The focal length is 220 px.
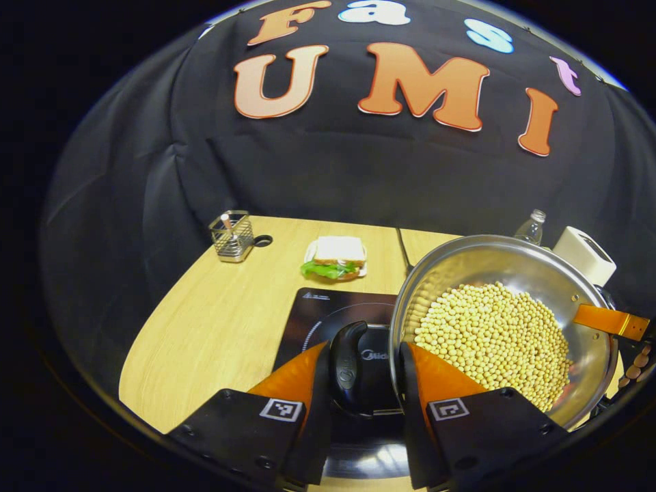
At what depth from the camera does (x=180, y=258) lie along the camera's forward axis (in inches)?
26.47

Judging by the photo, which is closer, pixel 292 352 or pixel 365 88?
pixel 292 352

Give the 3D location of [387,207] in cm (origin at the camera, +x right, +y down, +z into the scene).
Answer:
(18.4, -14.0, 66.1)

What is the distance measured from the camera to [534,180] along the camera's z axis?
0.401 metres

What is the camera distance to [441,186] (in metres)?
0.567

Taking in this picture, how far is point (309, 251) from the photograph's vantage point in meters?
0.532

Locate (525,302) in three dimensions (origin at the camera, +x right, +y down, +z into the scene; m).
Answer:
(0.240, 0.080, 0.178)

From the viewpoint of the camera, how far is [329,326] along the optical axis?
29.5 cm

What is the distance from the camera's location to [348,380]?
0.326 ft

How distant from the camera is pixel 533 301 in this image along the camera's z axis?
0.173 metres

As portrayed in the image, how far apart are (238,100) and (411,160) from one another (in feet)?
1.988

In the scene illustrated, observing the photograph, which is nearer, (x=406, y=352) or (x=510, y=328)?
(x=406, y=352)

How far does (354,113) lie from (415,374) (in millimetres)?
638

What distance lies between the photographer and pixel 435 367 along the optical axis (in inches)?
3.52

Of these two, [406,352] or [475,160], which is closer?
[406,352]

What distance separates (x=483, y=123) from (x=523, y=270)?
0.515 m

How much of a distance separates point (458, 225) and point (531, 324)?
55.2 centimetres

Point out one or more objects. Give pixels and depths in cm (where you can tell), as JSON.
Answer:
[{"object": "sandwich", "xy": [336, 258], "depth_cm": 45.7}, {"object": "pot", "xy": [506, 262], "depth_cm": 19.4}, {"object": "table", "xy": [219, 321], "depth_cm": 34.4}, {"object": "cooktop", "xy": [309, 318], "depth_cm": 31.0}, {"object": "wire basket", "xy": [232, 235]}]
